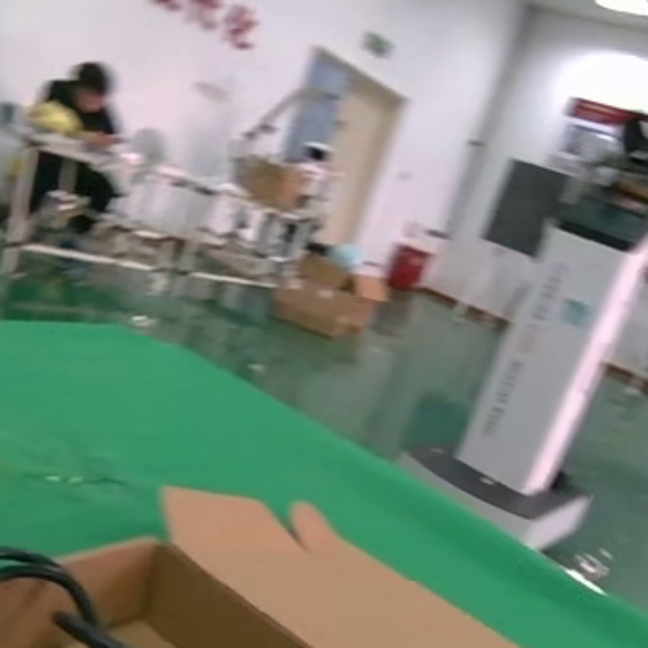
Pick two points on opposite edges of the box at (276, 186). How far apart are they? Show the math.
Real span: about 44.8 cm
Endpoints: (242, 180), (302, 191)
Apparent span = sqrt((302 - 242)^2 + (191 - 180)^2) = 61 px
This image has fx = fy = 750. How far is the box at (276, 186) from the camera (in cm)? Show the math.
Distance from the camera = focal length * real span / apparent span = 750 * 44.8 / 61 = 550.8 cm
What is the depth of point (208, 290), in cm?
521.2
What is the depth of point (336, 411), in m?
3.682
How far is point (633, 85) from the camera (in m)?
6.219
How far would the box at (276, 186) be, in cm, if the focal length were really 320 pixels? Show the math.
Distance from the camera = focal length * real span / apparent span = 320 * 44.8 / 61 = 235.0 cm
